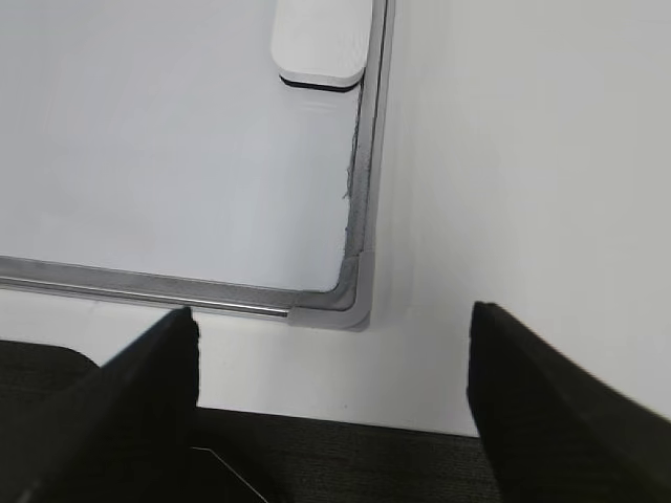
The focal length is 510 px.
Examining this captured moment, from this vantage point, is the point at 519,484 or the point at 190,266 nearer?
the point at 519,484

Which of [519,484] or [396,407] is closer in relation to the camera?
[519,484]

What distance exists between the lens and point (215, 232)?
313 millimetres

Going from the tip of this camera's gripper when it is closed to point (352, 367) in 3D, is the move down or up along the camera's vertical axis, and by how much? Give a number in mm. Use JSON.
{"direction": "down", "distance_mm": 53}

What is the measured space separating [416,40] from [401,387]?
9.40 inches

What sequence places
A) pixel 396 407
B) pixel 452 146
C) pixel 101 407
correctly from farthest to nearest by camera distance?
1. pixel 452 146
2. pixel 396 407
3. pixel 101 407

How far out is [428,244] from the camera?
320mm

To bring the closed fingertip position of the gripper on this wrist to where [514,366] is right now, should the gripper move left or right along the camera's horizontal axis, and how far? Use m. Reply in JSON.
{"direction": "right", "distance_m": 0.033}

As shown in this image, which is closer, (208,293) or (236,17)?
(208,293)

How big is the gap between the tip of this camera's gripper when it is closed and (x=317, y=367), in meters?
0.184

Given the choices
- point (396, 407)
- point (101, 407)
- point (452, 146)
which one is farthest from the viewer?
point (452, 146)

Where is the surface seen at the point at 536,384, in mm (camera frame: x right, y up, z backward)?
(33, -25, -85)

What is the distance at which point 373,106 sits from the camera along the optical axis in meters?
0.336

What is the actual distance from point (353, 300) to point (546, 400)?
0.215m

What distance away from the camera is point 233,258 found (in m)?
0.308

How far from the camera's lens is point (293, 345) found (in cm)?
30.1

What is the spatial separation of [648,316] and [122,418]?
1.031 ft

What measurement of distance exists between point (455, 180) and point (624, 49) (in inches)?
6.40

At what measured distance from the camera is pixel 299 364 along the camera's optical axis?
29.8 centimetres

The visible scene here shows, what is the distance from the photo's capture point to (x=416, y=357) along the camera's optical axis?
0.299 metres

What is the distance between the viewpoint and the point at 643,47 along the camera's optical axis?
1.211 ft

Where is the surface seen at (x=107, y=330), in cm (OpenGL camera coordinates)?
(-13.4, -5.7, -30.2)

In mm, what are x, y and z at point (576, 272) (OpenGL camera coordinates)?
(145, -25, -315)

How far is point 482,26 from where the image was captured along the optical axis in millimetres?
374

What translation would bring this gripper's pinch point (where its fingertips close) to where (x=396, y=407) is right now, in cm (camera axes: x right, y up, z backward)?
(3.4, -7.3, -17.0)

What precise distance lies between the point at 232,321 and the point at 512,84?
246mm

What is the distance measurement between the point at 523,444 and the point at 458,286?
22.5cm
